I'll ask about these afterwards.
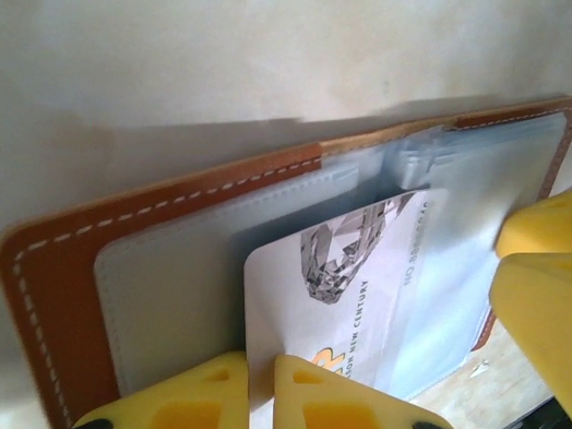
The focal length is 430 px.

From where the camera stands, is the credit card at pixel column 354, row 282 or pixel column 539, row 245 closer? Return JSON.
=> {"result": "credit card at pixel column 354, row 282"}
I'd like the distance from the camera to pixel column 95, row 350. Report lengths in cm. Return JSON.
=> {"result_cm": 7.6}
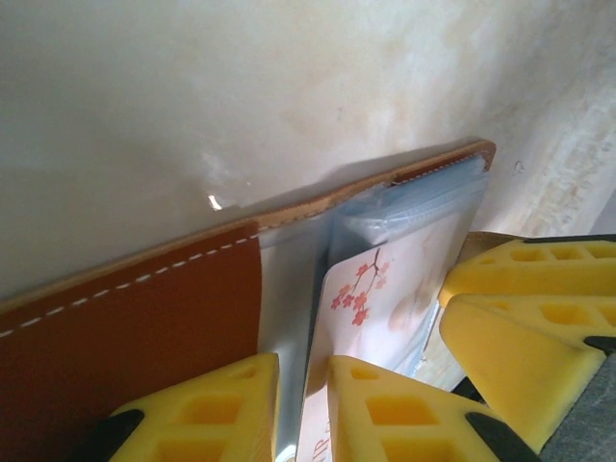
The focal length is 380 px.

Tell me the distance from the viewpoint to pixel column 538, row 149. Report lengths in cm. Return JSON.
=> {"result_cm": 17.8}
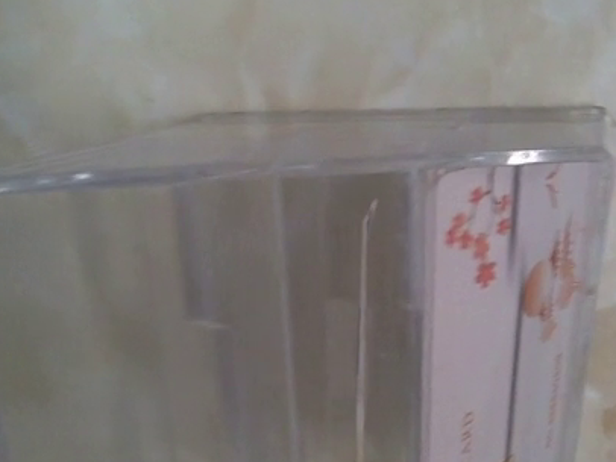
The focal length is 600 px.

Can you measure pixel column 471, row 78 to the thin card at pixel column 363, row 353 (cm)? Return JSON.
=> {"result_cm": 7.1}
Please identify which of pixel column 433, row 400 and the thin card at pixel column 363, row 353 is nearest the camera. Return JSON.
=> {"result": "pixel column 433, row 400"}
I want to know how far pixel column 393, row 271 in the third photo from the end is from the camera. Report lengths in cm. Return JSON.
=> {"result_cm": 10.6}
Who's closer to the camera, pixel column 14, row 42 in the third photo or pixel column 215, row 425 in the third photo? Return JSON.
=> {"result": "pixel column 14, row 42 in the third photo"}
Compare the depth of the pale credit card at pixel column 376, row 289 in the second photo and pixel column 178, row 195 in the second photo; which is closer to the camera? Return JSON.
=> {"result": "pixel column 178, row 195 in the second photo"}
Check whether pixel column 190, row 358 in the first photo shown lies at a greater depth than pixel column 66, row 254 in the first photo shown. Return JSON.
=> {"result": true}
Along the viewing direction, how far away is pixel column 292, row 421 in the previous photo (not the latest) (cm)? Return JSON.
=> {"result_cm": 11.5}
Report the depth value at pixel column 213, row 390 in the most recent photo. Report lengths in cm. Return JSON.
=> {"result_cm": 16.1}
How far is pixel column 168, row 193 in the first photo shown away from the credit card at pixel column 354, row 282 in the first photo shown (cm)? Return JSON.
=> {"result_cm": 4.8}
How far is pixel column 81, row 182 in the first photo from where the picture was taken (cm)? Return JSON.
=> {"result_cm": 6.8}
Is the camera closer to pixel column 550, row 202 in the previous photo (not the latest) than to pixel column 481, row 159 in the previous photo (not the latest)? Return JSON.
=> {"result": false}
